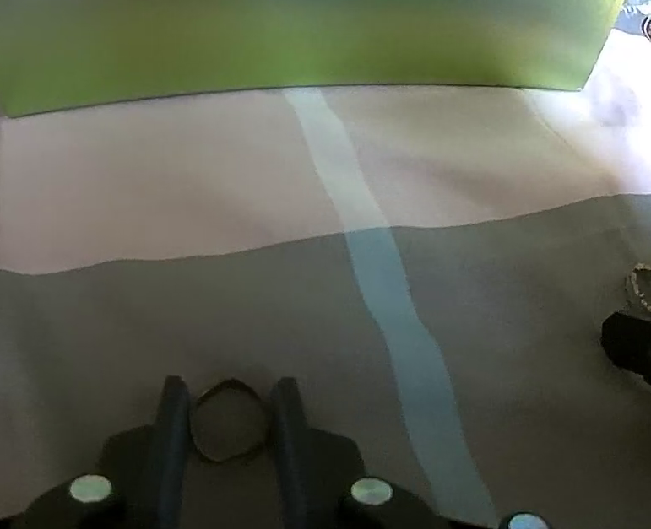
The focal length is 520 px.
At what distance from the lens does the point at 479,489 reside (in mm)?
122

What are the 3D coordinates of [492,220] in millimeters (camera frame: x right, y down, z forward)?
(60, -15, 177)

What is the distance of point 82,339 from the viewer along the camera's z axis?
0.127 metres

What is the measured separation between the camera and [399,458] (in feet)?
0.408

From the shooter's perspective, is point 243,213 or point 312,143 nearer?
point 243,213

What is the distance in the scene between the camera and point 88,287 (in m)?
0.136

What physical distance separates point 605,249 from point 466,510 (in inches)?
4.54

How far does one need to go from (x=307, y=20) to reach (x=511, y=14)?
0.090m

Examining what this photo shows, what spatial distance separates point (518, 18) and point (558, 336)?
0.438 ft

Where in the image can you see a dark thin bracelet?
(228,421)

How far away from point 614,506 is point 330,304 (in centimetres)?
10.6

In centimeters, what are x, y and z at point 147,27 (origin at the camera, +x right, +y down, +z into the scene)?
(-5.9, -8.3, 15.9)

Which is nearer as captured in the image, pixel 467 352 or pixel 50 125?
pixel 467 352

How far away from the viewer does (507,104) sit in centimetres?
22.1

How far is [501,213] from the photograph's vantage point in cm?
18.0

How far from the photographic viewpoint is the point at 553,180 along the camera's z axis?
19.7cm

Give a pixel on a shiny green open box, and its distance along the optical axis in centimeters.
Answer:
(276, 5), 16.7 centimeters

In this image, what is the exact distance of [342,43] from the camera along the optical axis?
18.8cm

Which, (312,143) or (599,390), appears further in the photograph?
(312,143)
